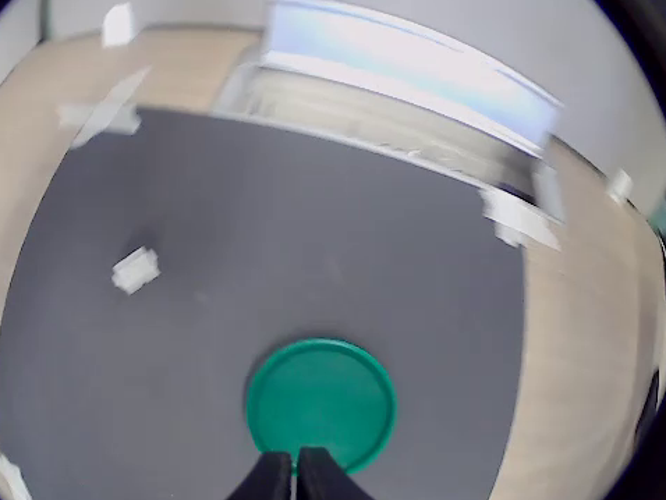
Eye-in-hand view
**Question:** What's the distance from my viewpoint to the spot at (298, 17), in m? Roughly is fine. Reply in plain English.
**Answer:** That's 0.30 metres.

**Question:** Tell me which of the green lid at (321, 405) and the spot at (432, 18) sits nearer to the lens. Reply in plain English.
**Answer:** The green lid at (321, 405) is closest.

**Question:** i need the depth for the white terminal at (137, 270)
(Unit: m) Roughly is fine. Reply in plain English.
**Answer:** 0.21 metres from the camera.

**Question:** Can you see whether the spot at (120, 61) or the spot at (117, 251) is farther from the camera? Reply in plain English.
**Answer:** Farther: the spot at (120, 61)

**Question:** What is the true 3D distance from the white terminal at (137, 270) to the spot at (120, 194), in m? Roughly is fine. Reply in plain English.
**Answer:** ~0.07 metres

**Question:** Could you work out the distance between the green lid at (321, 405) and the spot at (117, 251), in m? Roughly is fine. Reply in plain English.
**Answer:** It comes to 0.16 metres.

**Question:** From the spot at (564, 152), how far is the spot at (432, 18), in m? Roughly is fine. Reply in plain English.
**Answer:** They're about 0.25 metres apart.

